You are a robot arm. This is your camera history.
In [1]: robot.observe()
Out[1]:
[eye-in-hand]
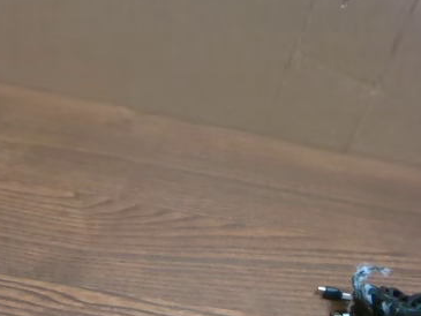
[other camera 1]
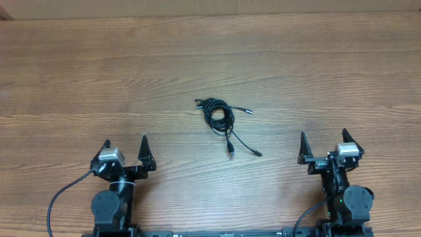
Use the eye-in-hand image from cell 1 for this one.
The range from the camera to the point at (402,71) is 609mm.
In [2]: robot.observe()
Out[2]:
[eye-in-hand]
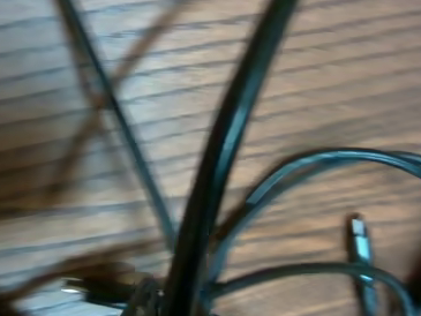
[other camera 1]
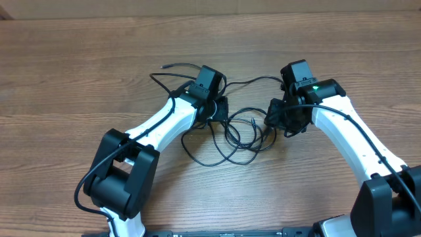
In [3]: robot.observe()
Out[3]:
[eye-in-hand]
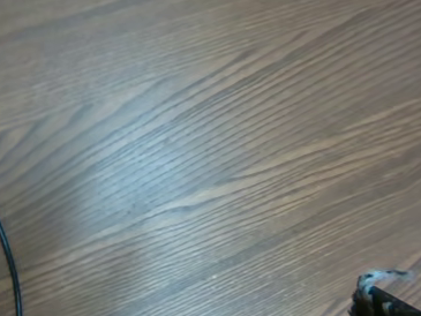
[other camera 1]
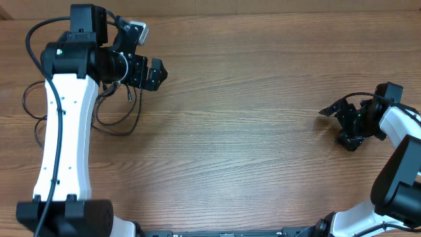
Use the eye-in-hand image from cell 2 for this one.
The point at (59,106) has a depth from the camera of 116mm.
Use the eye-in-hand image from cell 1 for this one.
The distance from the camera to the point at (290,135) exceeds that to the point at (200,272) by 317mm.
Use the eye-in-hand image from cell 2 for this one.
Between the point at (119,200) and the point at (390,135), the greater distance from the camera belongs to the point at (390,135).
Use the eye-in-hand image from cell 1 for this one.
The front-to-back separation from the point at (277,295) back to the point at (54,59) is 232mm.
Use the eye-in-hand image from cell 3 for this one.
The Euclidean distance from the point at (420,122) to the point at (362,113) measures 81mm.
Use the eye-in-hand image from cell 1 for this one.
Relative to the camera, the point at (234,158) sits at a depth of 539mm.
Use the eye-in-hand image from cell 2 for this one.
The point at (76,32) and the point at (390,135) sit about 141mm from each other.
